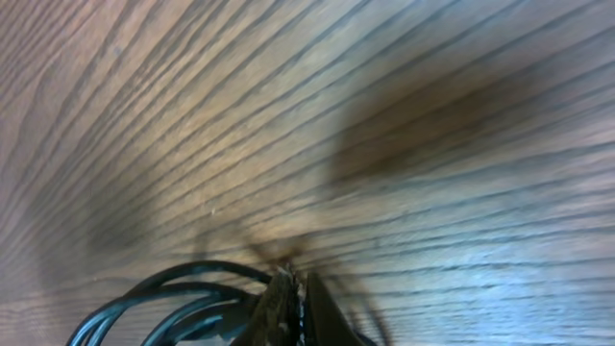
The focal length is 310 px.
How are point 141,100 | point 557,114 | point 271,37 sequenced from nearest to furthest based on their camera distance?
point 557,114, point 271,37, point 141,100

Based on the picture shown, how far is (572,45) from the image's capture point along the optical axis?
0.083m

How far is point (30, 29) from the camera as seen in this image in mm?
166

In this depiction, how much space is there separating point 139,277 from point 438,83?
20.1 centimetres

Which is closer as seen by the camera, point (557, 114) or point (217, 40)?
point (557, 114)

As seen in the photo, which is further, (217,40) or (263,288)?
(263,288)

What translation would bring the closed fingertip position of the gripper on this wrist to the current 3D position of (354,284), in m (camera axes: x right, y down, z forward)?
(0.021, 0.014, 0.039)

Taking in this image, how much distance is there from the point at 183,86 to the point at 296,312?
10.9 cm

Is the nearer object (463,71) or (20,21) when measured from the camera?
(463,71)

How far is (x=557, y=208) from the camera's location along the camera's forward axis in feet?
0.313

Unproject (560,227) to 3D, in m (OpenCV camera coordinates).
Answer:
(0.080, 0.017, 0.097)

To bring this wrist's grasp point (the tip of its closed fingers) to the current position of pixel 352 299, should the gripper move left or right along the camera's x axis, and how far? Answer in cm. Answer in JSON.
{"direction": "right", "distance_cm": 2.1}

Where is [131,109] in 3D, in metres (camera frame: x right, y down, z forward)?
(-0.086, -0.031, 0.154)

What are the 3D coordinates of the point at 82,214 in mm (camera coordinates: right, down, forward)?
(-145, 28, 201)

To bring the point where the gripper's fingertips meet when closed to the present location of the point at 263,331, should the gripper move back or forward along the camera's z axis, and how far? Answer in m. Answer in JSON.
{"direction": "back", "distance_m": 0.036}

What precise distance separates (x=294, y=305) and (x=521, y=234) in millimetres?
80

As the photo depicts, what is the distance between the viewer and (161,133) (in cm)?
15.1

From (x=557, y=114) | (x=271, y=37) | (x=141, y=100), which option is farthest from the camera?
(x=141, y=100)

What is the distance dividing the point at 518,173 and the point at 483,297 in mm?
49

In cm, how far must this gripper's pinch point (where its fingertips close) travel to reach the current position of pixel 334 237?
3.9

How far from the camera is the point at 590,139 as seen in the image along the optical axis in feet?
0.286

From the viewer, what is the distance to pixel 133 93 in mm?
151

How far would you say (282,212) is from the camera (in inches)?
5.41

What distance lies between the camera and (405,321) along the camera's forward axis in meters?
0.129

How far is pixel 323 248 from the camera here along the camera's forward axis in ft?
0.441

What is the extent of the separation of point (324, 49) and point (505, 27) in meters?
0.054

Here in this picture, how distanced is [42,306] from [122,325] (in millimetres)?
105
